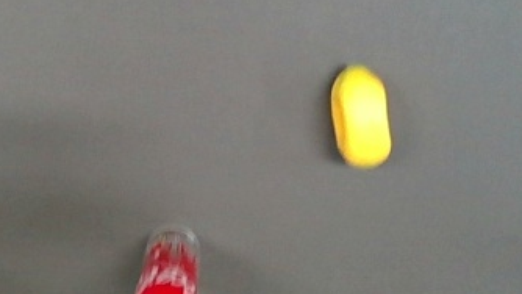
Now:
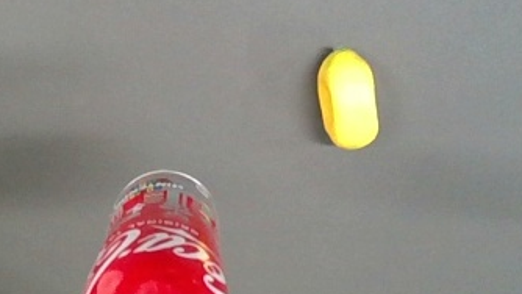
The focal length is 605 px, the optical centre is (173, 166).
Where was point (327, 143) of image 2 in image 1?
[340, 159]
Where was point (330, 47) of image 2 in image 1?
[343, 64]
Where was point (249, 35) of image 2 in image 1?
[263, 51]
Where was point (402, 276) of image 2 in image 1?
out of view
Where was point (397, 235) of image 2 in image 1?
[413, 259]
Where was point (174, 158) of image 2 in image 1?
[187, 173]
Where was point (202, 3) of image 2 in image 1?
[217, 20]
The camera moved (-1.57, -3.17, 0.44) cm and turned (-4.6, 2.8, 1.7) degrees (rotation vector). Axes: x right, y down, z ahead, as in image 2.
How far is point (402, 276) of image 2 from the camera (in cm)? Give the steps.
In image 1: out of view, so can't triangulate
Estimated depth ≈ 61.9 cm
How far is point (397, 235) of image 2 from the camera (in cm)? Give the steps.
In image 1: (413, 259)
Lens distortion: small
Without the rotation = (413, 259) rotated by (4.6, -2.8, -1.7) degrees = (379, 202)
Disparity in y = 202 − 235 = -33 px
Pixels from centre = 202 − 166 = 36 px
Depth = (focal length × move down − pixels from centre × move ahead) ÷ disparity = (605 × (-3.17) − 36 × 0.44) ÷ (-33) = (-1917.85 − 15.84) ÷ (-33) = -1933.69 ÷ (-33) = 58.6 cm
